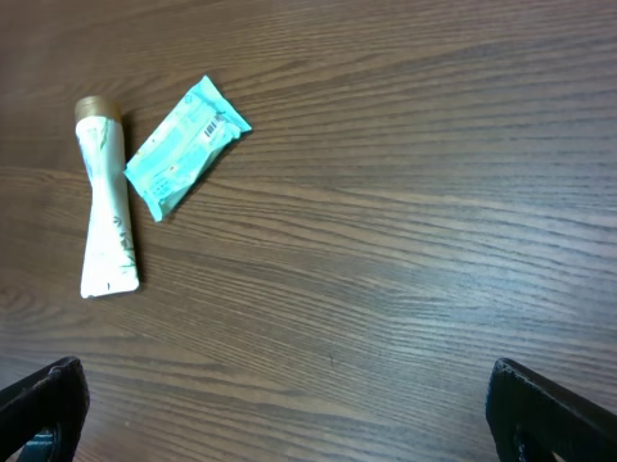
* **est. length of the glossy green tea packet:** 125 mm.
* **lens-to-glossy green tea packet distance:** 400 mm.
